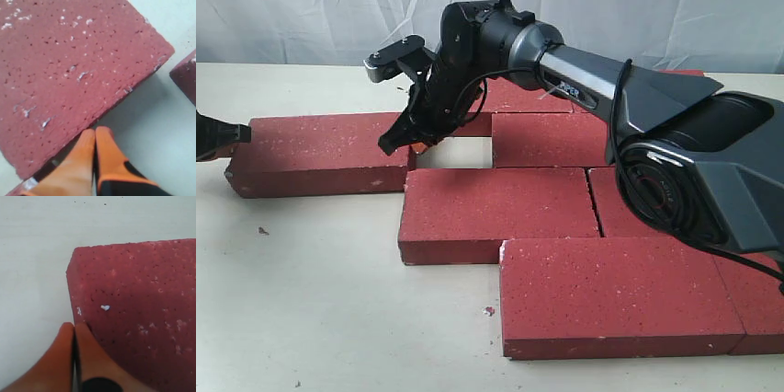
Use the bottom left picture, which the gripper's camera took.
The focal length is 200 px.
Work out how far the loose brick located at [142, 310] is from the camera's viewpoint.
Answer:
Roughly 4.5 in from the viewpoint.
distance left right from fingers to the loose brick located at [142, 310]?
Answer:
Roughly 1.5 in right.
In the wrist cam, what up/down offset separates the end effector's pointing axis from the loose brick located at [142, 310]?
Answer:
Roughly 0.7 in up.
